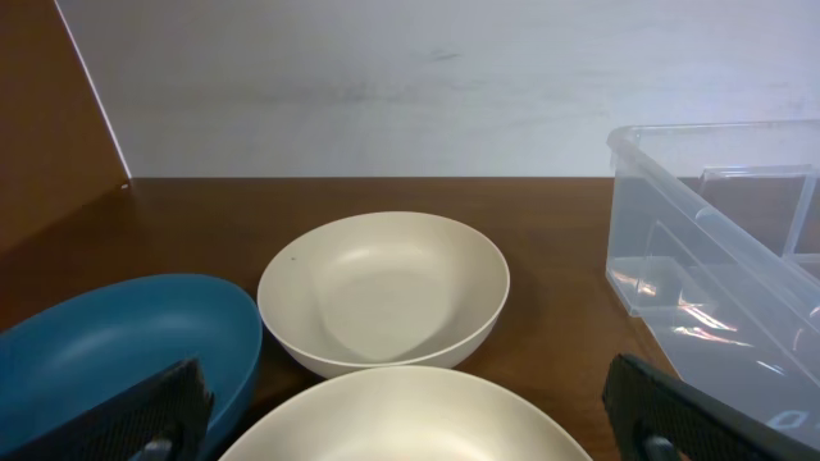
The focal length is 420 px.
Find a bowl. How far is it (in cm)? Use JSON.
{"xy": [386, 286], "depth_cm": 39.8}
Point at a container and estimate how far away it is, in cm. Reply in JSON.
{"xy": [713, 256], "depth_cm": 23.6}
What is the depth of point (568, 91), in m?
0.549
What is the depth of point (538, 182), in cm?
59.8
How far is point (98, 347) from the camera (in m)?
0.329
